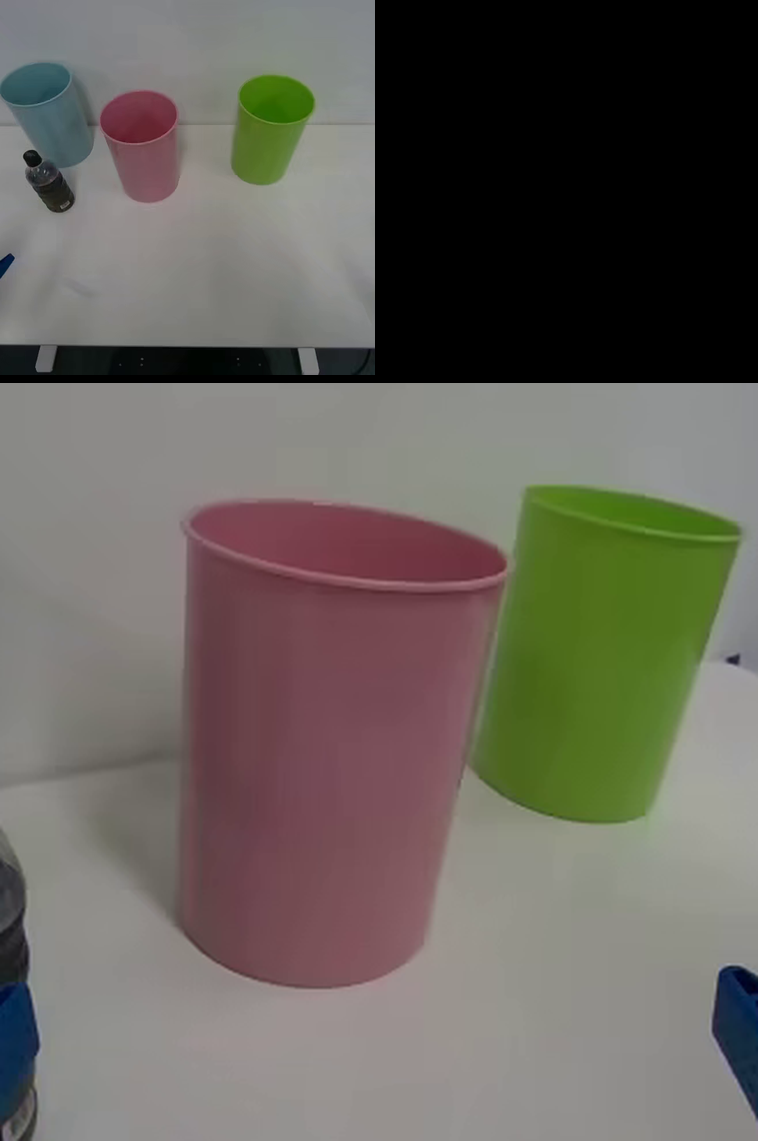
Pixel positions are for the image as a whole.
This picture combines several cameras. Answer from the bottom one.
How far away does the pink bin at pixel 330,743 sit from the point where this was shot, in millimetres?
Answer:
406 millimetres
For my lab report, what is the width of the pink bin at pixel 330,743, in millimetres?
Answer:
139 millimetres
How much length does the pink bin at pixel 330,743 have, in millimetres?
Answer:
268 millimetres
